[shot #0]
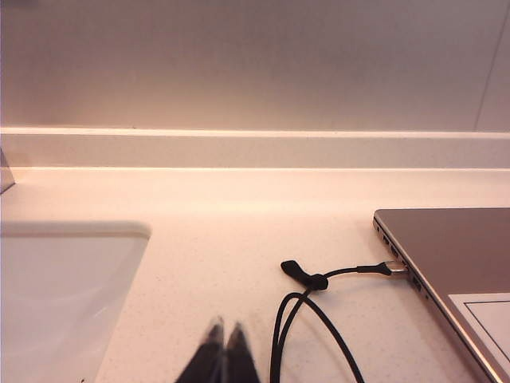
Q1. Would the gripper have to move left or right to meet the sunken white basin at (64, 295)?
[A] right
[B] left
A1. B

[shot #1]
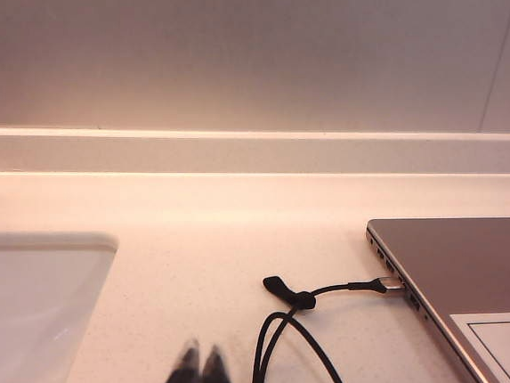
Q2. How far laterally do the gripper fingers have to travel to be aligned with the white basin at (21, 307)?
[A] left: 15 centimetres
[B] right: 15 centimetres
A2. A

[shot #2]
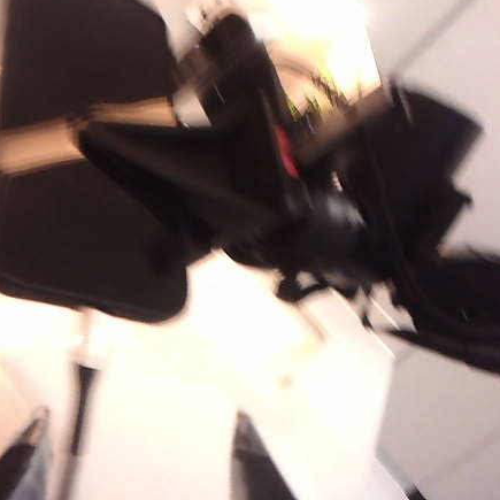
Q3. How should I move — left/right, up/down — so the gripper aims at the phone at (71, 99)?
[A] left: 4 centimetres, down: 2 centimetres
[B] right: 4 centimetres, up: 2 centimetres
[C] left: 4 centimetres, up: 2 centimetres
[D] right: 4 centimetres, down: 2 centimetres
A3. C

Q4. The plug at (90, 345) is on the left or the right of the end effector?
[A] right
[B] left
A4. B

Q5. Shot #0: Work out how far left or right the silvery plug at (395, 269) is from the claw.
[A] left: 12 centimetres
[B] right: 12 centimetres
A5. B

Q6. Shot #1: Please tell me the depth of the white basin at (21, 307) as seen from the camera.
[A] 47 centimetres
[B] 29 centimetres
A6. B

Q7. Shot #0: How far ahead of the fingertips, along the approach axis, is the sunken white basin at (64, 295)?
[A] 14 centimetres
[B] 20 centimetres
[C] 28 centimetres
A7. A

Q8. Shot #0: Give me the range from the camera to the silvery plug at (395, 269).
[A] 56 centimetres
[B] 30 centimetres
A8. B

